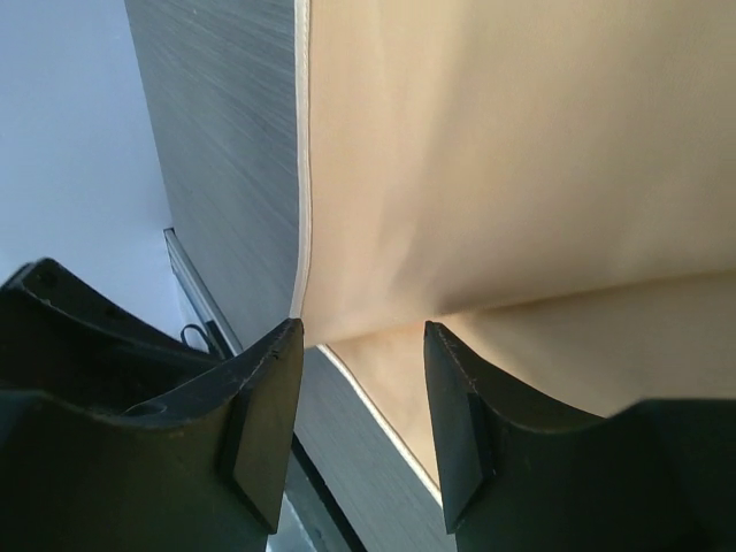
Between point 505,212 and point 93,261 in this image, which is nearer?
point 505,212

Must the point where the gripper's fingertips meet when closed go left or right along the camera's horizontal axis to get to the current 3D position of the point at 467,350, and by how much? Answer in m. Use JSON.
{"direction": "right", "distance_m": 0.027}

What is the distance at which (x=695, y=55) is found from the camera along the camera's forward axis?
0.080 metres

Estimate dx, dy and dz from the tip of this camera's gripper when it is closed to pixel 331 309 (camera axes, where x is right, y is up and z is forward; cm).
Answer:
(-1.8, -0.1, 9.5)

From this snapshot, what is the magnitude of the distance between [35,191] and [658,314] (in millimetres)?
688

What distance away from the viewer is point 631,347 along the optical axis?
10.7cm

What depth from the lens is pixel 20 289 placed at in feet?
0.655

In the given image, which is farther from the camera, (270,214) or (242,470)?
(270,214)

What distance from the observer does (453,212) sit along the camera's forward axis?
14.5 centimetres

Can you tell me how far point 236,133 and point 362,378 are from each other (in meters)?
0.181

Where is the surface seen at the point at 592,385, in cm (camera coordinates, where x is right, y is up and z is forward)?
(5.9, -2.9, 11.9)

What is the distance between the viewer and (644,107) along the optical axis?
0.088 m

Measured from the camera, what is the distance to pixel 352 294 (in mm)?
221

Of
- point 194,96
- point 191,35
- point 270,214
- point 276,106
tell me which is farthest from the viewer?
point 194,96

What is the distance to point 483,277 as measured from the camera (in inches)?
5.61

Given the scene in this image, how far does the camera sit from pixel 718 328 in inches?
3.56

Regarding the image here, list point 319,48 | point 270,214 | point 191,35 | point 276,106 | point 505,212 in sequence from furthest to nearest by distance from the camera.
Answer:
1. point 191,35
2. point 270,214
3. point 276,106
4. point 319,48
5. point 505,212

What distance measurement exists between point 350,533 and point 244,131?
1.060 feet

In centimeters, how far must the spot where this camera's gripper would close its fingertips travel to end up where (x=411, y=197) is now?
5.0

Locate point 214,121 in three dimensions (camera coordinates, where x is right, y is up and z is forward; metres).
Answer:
(-0.115, 0.114, 0.331)

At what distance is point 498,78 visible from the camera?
0.376 ft

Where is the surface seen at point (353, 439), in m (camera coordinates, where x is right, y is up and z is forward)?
(-0.010, -0.106, 0.289)

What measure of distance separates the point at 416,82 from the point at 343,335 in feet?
0.461

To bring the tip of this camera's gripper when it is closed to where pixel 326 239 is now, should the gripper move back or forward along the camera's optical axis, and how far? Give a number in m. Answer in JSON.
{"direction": "forward", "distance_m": 0.076}

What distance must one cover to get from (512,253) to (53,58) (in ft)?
1.939

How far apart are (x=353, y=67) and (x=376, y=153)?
0.106 feet
